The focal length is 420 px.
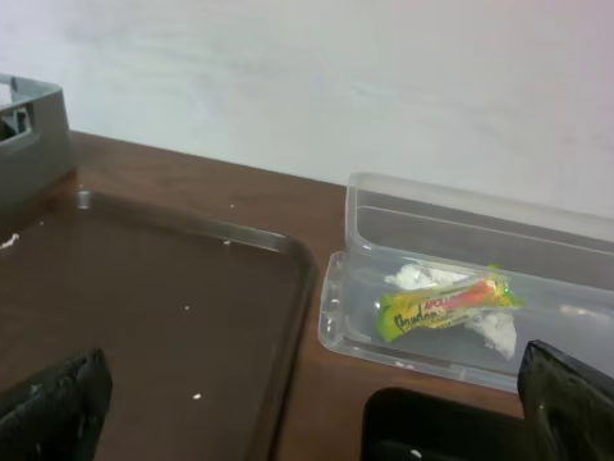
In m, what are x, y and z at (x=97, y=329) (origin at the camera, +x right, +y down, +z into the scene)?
(-0.158, 0.075, 0.313)

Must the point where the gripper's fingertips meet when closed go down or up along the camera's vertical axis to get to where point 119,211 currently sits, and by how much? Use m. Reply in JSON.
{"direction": "up", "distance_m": 0.055}

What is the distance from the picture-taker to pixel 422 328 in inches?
13.98

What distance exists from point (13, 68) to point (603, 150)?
2.760 ft

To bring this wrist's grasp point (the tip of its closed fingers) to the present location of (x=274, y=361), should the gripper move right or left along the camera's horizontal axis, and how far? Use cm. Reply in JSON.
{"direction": "left", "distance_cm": 2.4}

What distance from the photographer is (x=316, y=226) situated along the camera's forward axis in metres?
0.507

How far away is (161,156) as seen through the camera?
0.612 m

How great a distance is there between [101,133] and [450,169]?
52.9cm

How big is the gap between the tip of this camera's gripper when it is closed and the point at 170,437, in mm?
198

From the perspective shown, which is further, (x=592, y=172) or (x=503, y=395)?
(x=592, y=172)

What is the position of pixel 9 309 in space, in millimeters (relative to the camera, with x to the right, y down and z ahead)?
(-229, 61, 316)

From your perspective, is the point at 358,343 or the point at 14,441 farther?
the point at 358,343

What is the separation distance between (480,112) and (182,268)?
0.422m

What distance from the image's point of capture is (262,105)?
0.582 m

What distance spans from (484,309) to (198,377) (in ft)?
0.783

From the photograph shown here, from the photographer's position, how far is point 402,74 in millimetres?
535

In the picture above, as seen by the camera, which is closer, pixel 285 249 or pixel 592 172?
pixel 285 249

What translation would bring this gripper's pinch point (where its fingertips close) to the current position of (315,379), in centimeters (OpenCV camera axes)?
(0.7, 7.6, 21.2)

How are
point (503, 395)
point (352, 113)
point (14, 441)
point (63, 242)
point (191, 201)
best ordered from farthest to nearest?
1. point (352, 113)
2. point (191, 201)
3. point (63, 242)
4. point (503, 395)
5. point (14, 441)

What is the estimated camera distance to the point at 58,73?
0.604 m

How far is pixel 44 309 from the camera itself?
322mm

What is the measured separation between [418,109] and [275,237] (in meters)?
0.271

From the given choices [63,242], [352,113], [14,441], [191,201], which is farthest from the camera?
[352,113]

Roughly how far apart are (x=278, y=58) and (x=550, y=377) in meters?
0.539

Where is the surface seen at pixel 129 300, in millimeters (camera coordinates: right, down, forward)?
(-148, 58, 345)

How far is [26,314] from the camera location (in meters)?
0.314

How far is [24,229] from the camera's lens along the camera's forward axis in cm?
40.5
